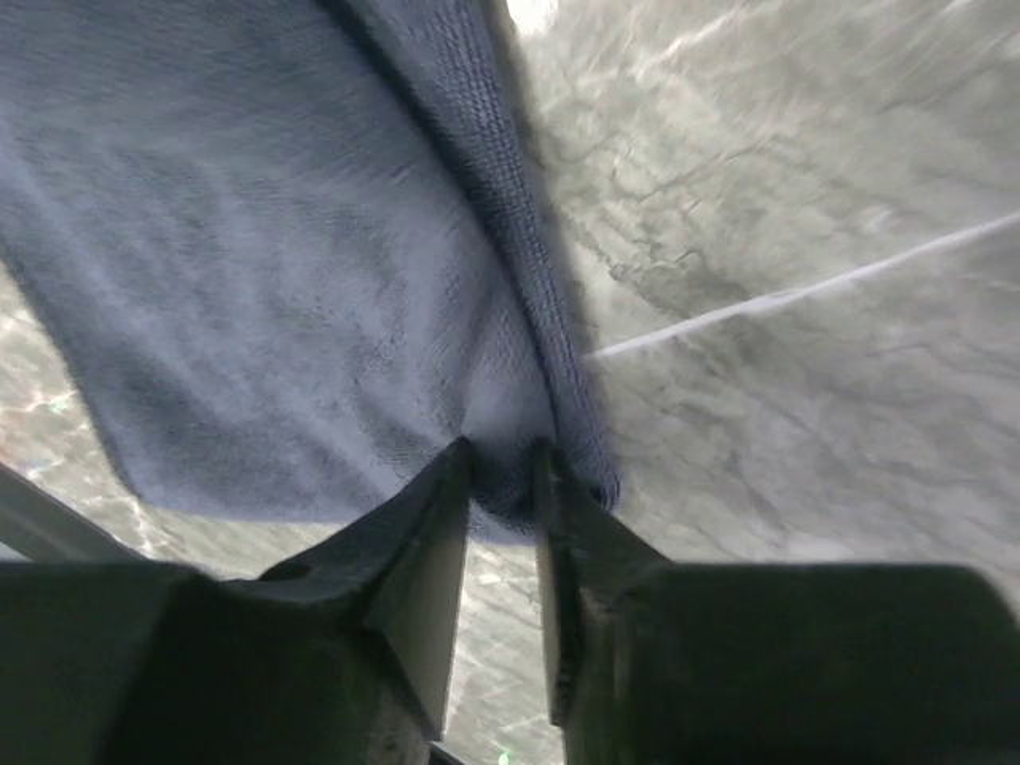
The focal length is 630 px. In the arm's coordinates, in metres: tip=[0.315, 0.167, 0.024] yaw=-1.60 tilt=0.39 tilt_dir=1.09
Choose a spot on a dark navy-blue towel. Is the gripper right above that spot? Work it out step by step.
Dark navy-blue towel: pixel (274, 239)
Spot straight below the gripper: (500, 457)
Gap right in the picture: about -0.057 m
Gap up in the picture: about 0.043 m
Picture right, in the arm's axes = (cos(yaw), sin(yaw)) = (cos(-1.60), sin(-1.60)) = (-0.029, -1.000)
Picture up, in the arm's axes = (-sin(yaw), cos(yaw)) = (1.000, -0.029)
Move = gap right * picture right + gap up * picture up = -0.057 * (-0.029, -1.000) + 0.043 * (1.000, -0.029) = (0.045, 0.056) m
Target = tip + move = (0.315, 0.167) + (0.045, 0.056) = (0.360, 0.223) m
Distance to move = sqrt(0.045^2 + 0.056^2) = 0.072 m
Lined up (within 0.02 m)? 0.072 >= 0.02, so no
